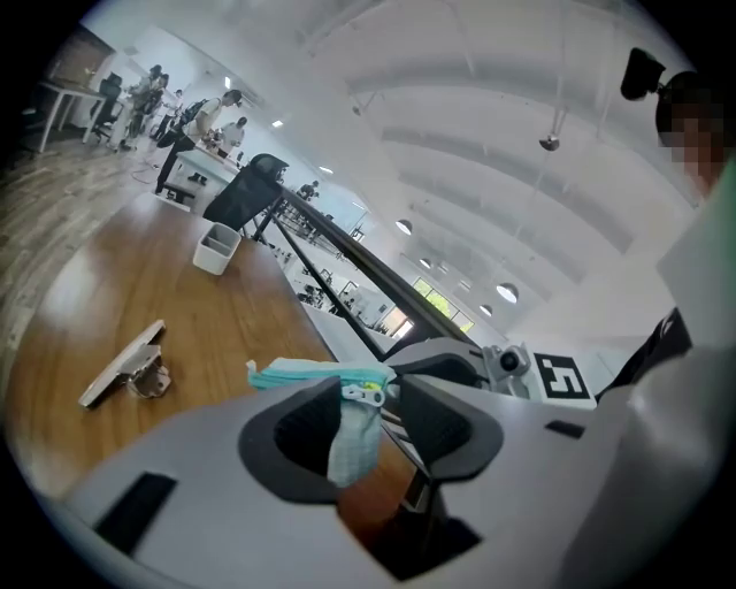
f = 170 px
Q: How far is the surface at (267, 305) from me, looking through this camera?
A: 435 millimetres.
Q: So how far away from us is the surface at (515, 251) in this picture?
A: 3515 millimetres.
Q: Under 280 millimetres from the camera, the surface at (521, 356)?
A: Yes.
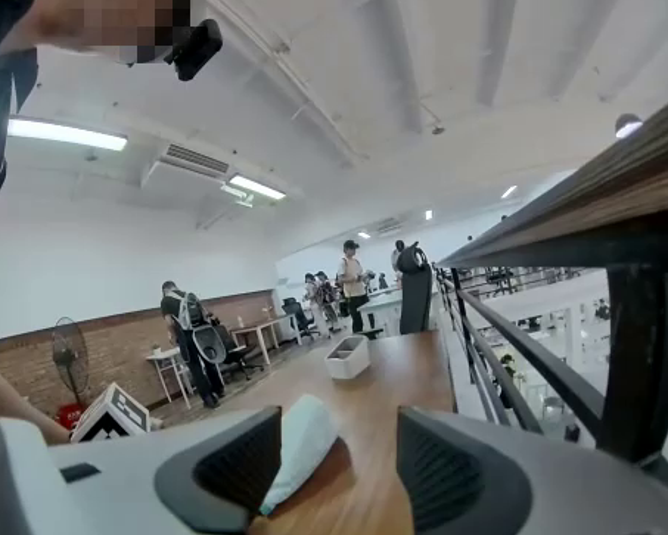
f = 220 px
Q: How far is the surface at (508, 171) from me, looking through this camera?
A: 3358 millimetres.
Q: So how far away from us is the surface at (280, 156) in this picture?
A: 3573 millimetres.
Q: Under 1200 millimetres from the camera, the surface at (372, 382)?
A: Yes.
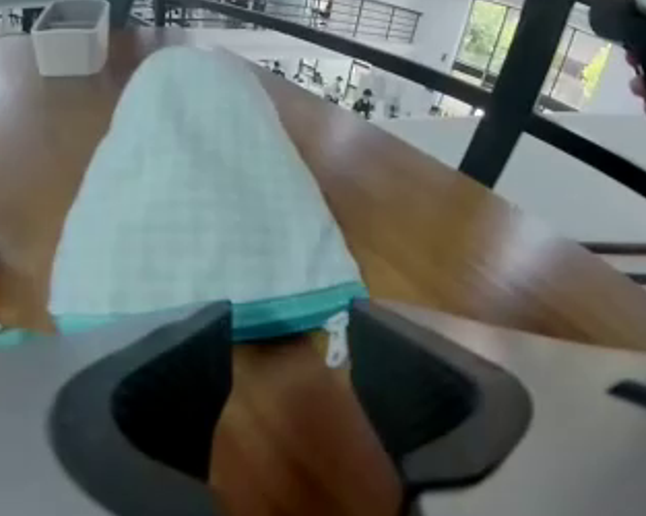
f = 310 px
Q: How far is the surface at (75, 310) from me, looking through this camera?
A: 104 millimetres.
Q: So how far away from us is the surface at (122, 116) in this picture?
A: 148 millimetres.
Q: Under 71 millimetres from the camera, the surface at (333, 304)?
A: No.
